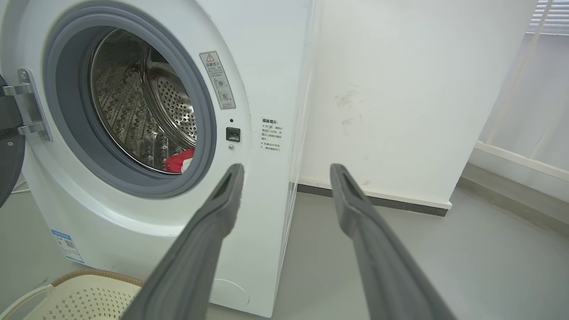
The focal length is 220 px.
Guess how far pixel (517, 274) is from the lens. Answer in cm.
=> roughly 71.9 cm
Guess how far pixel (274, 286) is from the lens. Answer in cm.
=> roughly 47.4 cm
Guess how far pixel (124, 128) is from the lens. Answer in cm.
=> roughly 65.7 cm
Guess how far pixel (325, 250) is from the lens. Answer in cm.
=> roughly 76.9 cm
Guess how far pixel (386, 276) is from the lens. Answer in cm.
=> roughly 6.3 cm
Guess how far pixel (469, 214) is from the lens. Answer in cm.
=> roughly 101.1 cm
